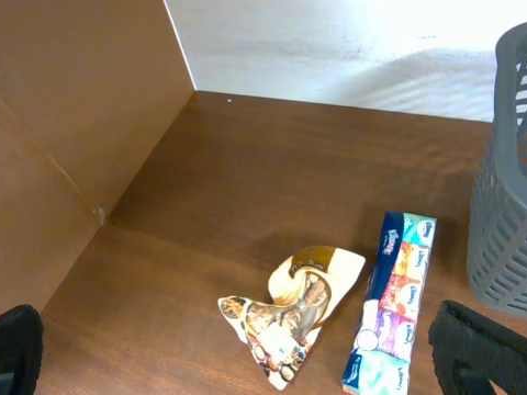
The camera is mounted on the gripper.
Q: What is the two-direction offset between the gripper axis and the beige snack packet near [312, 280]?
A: 86 millimeters right, 265 millimeters down
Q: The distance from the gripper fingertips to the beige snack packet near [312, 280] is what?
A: around 443 millimeters
